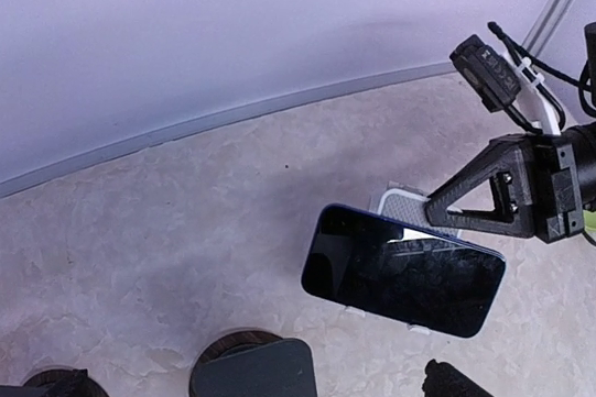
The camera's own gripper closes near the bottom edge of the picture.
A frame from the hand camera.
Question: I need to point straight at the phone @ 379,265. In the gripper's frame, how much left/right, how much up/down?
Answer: It's 8.7 cm right and 6.7 cm down.

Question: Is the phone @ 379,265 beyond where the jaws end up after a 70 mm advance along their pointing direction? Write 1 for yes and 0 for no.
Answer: 1

